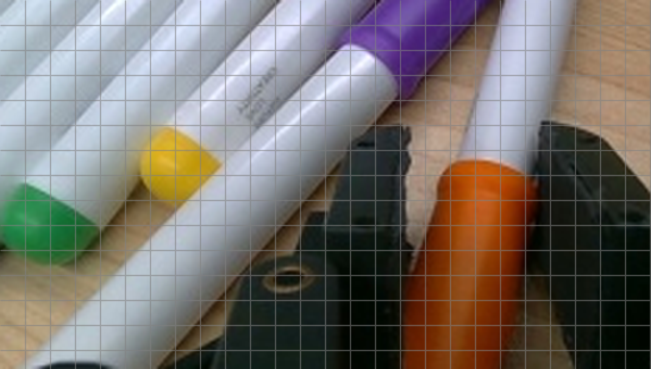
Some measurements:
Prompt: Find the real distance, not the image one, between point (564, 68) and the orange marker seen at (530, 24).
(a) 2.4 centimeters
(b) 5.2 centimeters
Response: (a) 2.4 centimeters

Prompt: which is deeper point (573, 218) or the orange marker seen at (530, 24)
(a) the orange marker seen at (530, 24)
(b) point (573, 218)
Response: (a) the orange marker seen at (530, 24)

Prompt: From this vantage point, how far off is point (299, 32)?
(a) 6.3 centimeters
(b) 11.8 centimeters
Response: (b) 11.8 centimeters

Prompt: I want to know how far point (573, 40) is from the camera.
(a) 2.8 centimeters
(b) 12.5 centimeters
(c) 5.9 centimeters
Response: (b) 12.5 centimeters

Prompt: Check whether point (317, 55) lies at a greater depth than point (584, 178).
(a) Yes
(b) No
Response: (a) Yes

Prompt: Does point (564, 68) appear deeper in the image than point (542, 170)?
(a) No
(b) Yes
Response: (b) Yes

